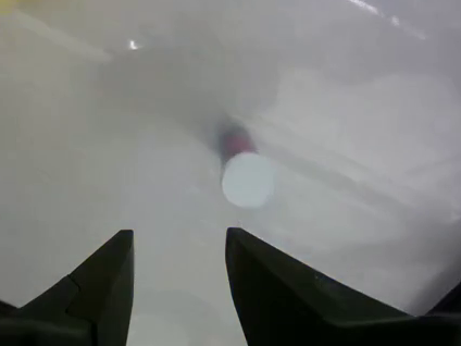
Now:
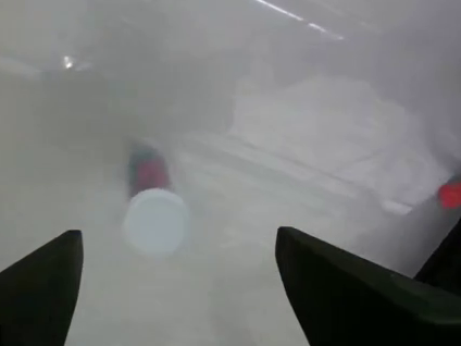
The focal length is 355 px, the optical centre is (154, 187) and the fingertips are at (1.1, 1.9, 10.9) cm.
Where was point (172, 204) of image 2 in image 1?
[265, 167]
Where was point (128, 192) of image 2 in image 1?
[221, 158]
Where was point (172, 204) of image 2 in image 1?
[265, 167]
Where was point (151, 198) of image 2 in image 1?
[249, 161]
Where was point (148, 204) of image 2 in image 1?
[245, 165]
